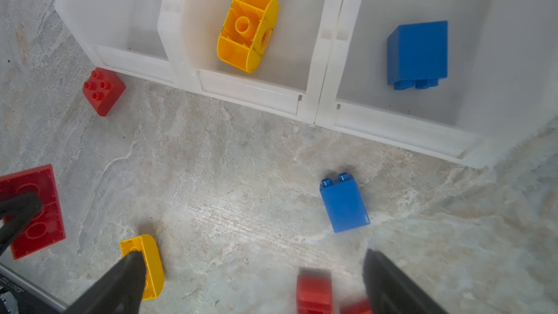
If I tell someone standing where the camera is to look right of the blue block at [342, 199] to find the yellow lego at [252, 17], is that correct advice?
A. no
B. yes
A. no
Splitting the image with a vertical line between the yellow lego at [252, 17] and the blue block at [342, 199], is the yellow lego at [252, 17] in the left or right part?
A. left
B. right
A. left
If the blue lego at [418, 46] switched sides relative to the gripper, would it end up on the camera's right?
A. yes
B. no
B. no
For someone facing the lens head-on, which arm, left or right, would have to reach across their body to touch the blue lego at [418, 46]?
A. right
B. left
A. right
